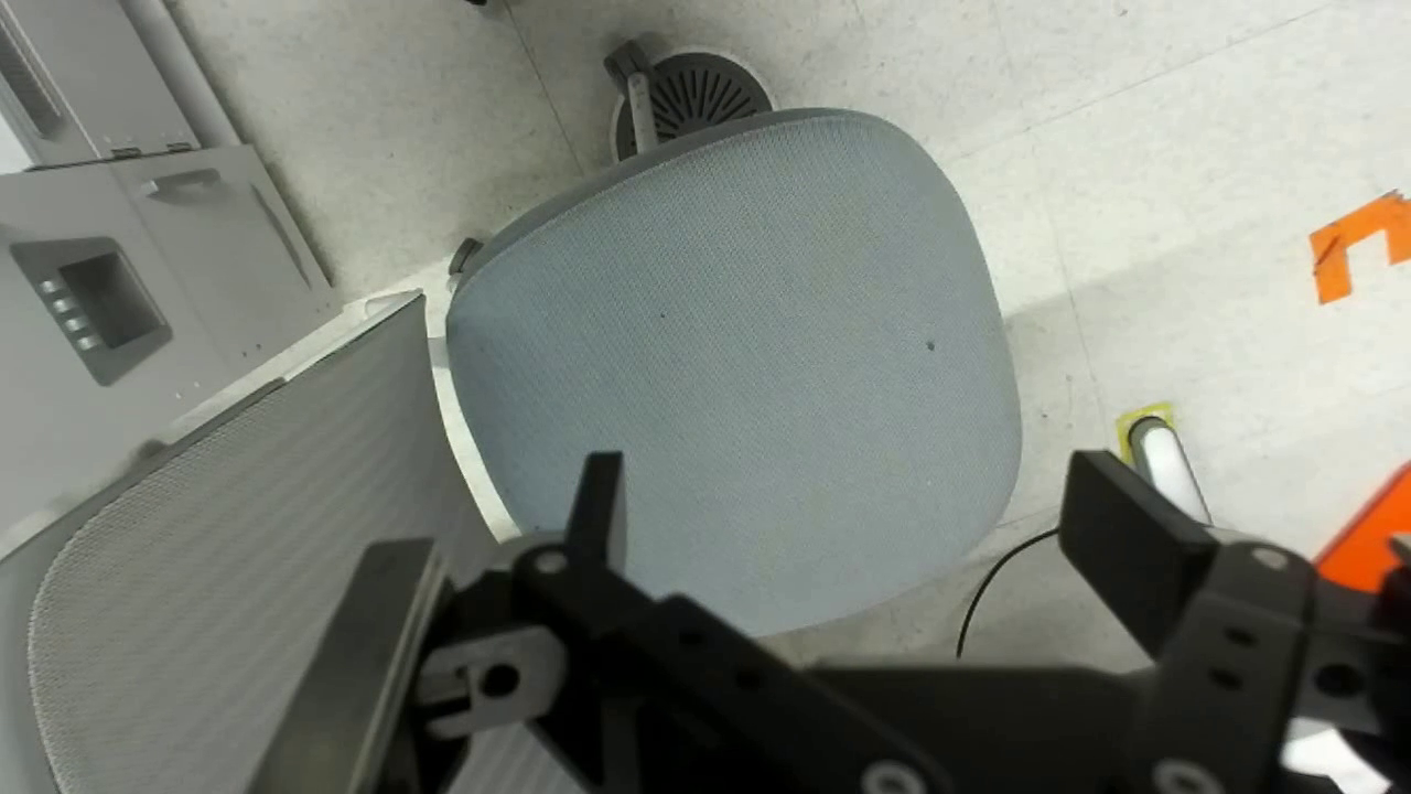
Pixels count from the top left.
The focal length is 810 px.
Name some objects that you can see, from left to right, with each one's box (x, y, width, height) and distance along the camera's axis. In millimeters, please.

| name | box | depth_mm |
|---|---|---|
| gray office chair | [0, 299, 575, 495] | 369 |
| orange object | [1310, 192, 101, 112] | 1201 |
| orange object | [1316, 464, 95, 128] | 1342 |

